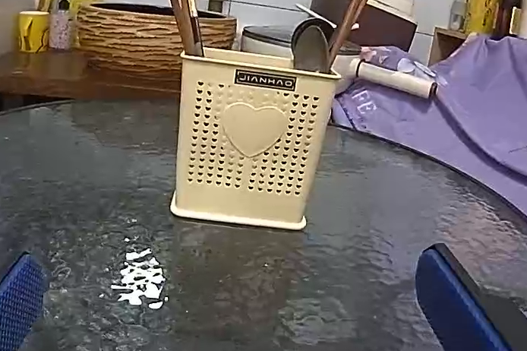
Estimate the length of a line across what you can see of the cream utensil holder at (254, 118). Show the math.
Real size ~ 13.1 cm
Edges: (179, 129), (320, 149)
Size in the image = sqrt((320 - 179)**2 + (149 - 129)**2) = 142 px
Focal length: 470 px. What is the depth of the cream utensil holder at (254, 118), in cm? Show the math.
Distance from the camera = focal length * real size / size in the image = 470 * 13.1 / 142 = 43.4 cm
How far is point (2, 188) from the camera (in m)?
0.439
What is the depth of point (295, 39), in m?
0.451
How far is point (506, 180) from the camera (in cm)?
79.6
